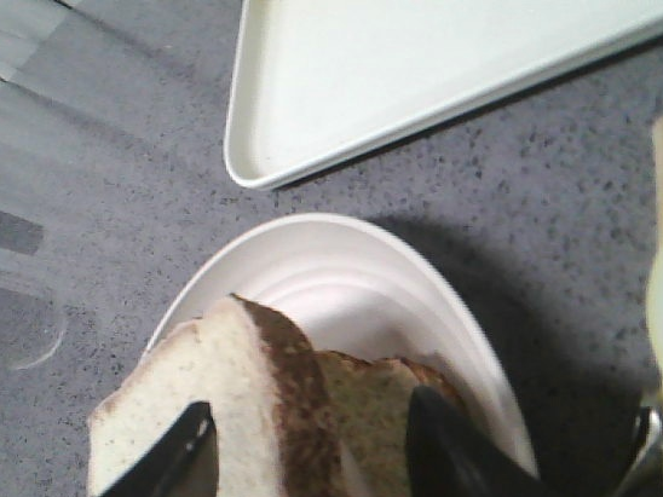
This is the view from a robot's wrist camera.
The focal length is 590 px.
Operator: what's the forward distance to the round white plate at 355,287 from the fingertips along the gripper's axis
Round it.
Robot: 8cm
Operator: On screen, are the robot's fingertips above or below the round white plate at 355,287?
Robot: below
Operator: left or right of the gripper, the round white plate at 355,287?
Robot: right
